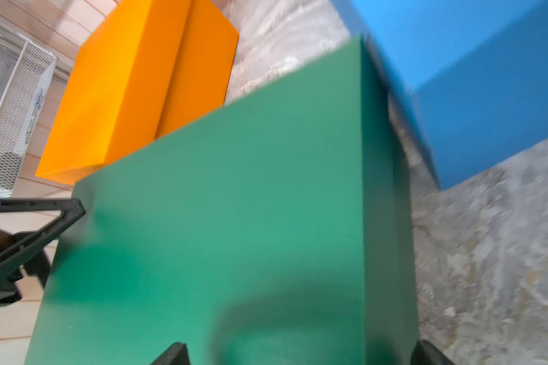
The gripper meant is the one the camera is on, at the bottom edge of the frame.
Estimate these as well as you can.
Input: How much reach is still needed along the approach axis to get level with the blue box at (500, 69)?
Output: 3.9 cm
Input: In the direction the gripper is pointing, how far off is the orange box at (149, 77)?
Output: 25.6 cm
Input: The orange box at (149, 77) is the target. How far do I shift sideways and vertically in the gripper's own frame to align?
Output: left by 17.7 cm, up by 9.2 cm
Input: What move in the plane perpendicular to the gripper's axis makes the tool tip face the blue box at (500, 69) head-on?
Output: right by 7.0 cm, up by 9.1 cm
